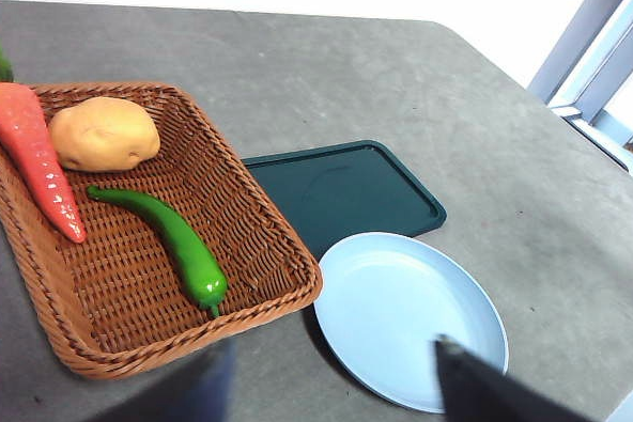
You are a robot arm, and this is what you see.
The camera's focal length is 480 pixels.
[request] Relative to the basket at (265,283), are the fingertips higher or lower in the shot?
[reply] lower
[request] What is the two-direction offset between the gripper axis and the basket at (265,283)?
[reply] 6.0 cm left / 9.8 cm down
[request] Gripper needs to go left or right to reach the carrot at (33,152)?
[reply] left
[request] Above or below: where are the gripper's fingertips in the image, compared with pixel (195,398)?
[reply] above
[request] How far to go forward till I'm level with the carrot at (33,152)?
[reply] 26.3 cm
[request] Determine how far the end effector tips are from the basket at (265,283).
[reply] 28.9 cm
